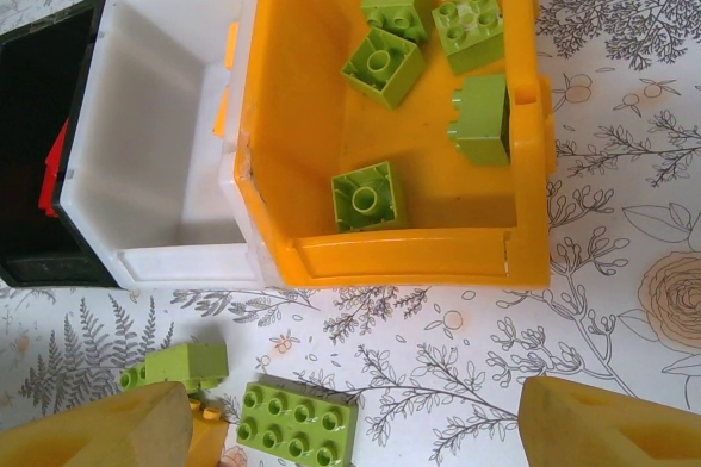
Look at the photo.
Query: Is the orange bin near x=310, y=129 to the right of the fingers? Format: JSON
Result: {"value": false}
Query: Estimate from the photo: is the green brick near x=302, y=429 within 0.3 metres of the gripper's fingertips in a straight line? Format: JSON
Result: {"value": true}
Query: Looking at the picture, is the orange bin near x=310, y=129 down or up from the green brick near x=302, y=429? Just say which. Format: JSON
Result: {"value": "up"}
